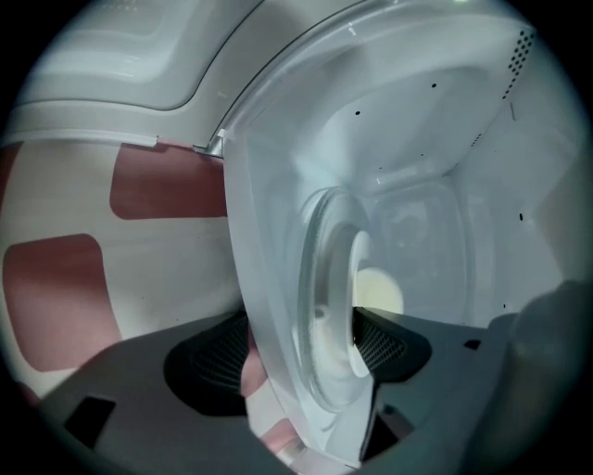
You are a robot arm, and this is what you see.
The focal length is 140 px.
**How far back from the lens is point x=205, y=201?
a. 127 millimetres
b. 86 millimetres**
b.

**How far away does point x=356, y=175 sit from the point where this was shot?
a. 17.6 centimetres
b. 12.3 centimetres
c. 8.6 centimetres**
a.

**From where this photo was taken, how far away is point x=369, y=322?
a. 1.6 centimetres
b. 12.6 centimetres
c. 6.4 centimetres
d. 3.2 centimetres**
c.

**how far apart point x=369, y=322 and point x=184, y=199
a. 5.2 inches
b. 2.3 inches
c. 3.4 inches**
a.

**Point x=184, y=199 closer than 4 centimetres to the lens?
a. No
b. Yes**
a.

